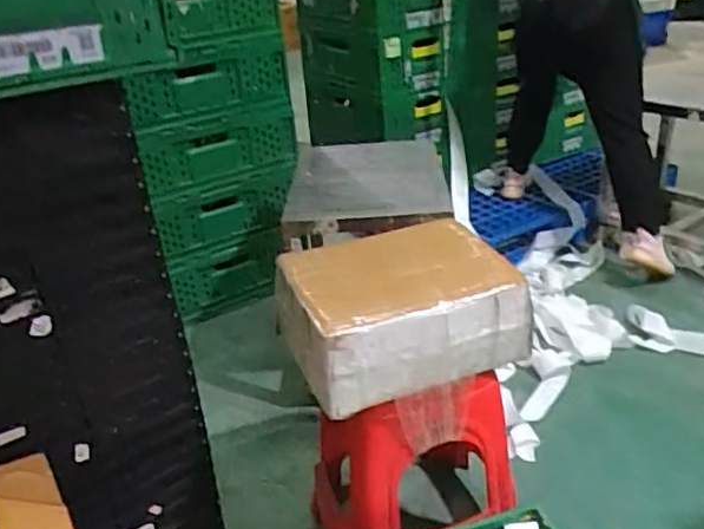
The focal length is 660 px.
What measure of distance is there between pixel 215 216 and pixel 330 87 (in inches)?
34.49

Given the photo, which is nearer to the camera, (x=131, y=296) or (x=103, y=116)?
(x=103, y=116)

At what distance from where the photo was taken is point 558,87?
2.39m

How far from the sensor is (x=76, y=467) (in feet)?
3.62

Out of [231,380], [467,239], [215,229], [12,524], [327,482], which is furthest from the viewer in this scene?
[215,229]

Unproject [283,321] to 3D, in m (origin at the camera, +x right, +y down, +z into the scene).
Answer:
(-0.120, 0.100, 1.156)

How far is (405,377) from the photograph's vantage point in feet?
3.44

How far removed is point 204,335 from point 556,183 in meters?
1.54

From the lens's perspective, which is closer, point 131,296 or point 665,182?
point 131,296

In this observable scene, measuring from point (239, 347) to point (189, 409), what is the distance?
0.84 m

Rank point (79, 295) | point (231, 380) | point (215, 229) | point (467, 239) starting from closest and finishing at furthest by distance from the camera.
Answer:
point (79, 295)
point (467, 239)
point (231, 380)
point (215, 229)

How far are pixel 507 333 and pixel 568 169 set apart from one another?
1.81 meters

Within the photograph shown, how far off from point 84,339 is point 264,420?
0.78 metres

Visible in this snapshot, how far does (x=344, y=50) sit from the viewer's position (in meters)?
2.50

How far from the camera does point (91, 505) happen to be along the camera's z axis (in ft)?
3.75

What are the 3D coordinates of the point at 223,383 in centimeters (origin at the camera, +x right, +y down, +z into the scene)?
(-36.9, 34.0, 189.2)

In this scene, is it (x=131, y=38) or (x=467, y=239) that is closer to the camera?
(x=131, y=38)

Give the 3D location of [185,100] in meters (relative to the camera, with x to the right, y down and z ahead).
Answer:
(-0.521, -0.512, 2.068)

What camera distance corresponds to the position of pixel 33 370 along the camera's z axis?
99.8 cm

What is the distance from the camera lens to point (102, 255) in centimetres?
103.5

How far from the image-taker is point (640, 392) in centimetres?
175.3

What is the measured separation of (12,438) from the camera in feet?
3.33

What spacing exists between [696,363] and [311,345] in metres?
1.28
